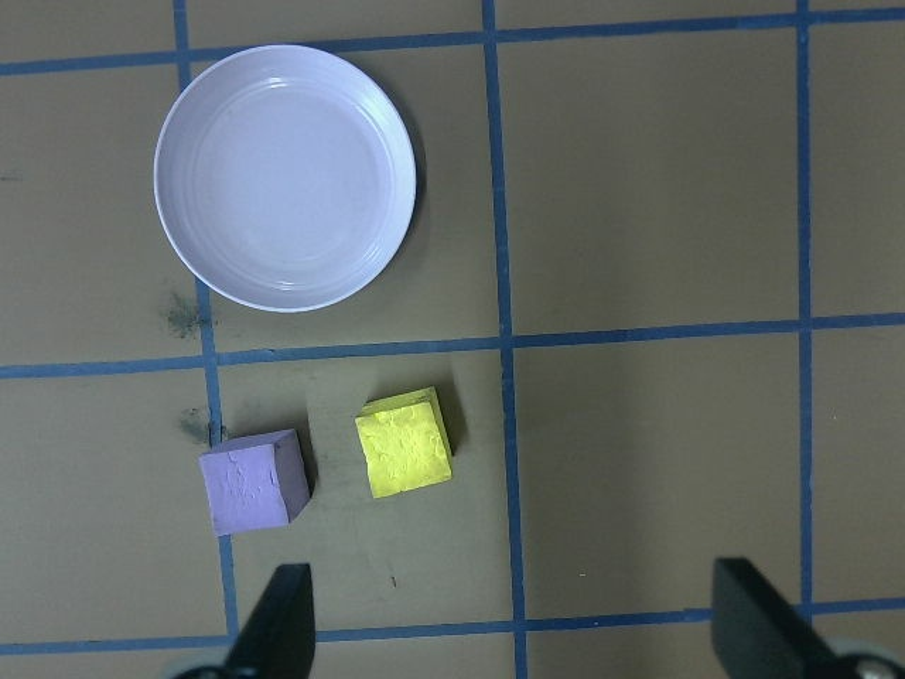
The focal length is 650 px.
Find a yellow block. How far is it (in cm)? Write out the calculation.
Location: (400, 427)
Edge pixels: (363, 452), (444, 432)
Size in pixels = sqrt((444 - 363)**2 + (452 - 432)**2) = 83 px
Real size ~ 6.1 cm
Depth = focal length * real size / size in pixels = 650 * 6.1 / 83 = 47.8 cm
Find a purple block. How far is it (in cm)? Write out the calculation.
Location: (256, 481)
Edge pixels: (207, 493), (304, 472)
Size in pixels = sqrt((304 - 207)**2 + (493 - 472)**2) = 99 px
Real size ~ 7.5 cm
Depth = focal length * real size / size in pixels = 650 * 7.5 / 99 = 49.2 cm
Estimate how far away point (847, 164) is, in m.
0.515
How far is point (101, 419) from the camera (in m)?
0.536
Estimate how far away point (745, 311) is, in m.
0.525
